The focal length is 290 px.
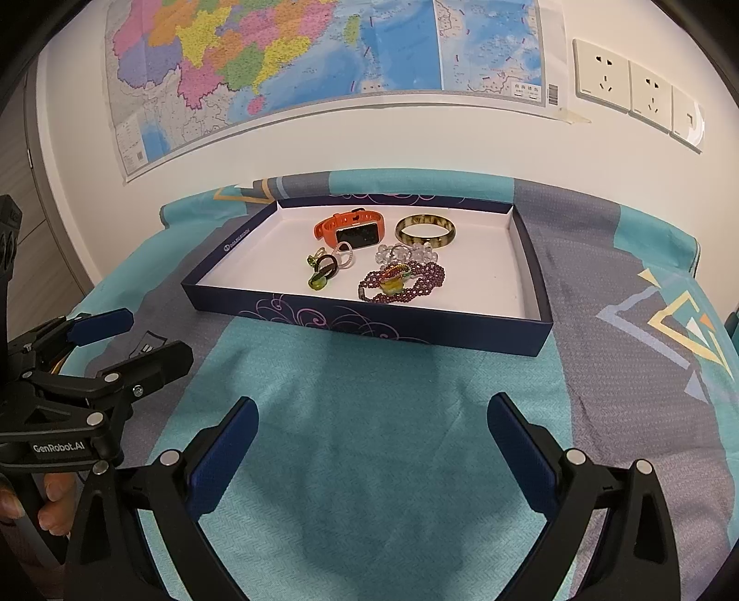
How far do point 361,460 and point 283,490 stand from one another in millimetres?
44

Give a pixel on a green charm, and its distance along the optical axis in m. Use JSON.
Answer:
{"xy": [324, 273], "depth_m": 0.233}

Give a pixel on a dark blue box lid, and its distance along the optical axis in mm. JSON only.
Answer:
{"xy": [370, 319], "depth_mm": 178}

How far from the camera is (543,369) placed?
153 millimetres

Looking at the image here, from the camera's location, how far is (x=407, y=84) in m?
0.265

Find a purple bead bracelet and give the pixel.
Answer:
(402, 282)

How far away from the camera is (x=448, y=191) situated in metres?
0.332

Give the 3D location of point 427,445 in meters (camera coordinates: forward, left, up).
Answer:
(0.132, -0.028, -0.064)

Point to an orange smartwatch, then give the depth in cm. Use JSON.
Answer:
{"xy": [347, 229], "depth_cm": 25.7}

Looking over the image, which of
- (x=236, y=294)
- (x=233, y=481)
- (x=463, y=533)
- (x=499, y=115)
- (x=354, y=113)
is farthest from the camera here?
(x=354, y=113)

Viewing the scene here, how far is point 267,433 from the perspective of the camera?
145 millimetres

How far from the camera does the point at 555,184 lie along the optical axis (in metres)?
0.290

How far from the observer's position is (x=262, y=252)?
296mm

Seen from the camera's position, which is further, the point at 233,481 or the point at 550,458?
the point at 233,481

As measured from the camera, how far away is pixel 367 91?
0.282 metres

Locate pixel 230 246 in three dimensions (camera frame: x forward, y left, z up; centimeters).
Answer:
(27.5, 15.3, 8.0)

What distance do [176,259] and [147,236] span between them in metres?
0.460

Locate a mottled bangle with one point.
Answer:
[426,231]

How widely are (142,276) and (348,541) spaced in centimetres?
42.6

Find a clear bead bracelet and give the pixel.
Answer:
[407,253]

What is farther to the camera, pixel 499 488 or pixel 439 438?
pixel 439 438

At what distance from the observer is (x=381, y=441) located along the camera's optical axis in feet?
0.451

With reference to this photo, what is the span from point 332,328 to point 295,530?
0.132 m
